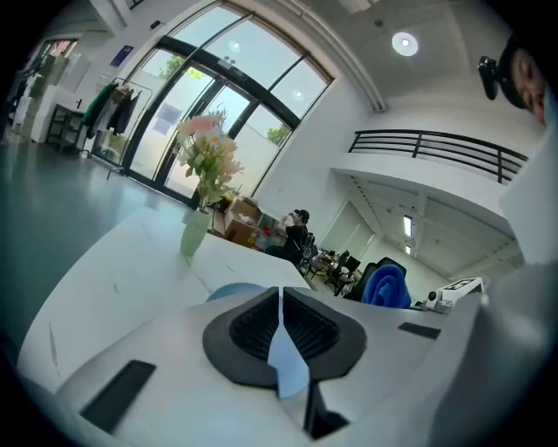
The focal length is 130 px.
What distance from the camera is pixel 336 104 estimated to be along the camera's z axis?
2.311 meters

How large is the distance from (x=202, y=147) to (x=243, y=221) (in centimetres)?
174.9

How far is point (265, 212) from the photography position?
207.4 cm

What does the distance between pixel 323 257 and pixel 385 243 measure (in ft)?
10.843

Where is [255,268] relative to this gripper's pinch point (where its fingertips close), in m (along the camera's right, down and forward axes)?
(-0.096, 0.112, 0.344)

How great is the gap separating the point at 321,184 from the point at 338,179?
0.578 meters

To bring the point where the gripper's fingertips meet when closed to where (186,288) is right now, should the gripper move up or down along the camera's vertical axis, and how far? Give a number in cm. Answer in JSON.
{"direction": "down", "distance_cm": 8.4}

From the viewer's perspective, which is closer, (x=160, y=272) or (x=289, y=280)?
(x=160, y=272)

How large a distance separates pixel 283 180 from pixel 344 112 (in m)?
2.372

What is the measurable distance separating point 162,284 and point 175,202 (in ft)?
8.398

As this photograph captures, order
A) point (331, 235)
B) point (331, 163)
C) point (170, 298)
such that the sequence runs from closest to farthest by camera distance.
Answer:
point (170, 298) → point (331, 163) → point (331, 235)

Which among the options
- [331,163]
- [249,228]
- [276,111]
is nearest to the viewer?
[249,228]

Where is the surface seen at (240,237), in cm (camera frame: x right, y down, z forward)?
(-56.7, 22.3, 185.1)

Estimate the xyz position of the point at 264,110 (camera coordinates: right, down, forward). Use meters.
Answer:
(-0.298, -2.249, 2.167)

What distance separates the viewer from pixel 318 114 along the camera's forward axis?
2.293m

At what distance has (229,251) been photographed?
459 millimetres

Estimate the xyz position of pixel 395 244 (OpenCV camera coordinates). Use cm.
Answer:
(475.2, 92.1, 434.4)

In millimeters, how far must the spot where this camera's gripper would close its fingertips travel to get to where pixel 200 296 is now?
233

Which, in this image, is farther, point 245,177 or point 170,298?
point 245,177

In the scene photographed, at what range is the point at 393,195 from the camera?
2.447 metres

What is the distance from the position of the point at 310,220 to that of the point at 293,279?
9.059ft

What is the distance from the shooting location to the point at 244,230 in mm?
1844

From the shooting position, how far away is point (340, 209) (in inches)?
136.69

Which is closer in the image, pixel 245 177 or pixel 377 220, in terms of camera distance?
pixel 245 177

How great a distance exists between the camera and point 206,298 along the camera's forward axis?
0.235m

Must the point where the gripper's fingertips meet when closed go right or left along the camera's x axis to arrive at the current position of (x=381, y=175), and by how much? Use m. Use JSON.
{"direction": "right", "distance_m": 1.783}

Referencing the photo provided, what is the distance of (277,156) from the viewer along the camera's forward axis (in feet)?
8.283
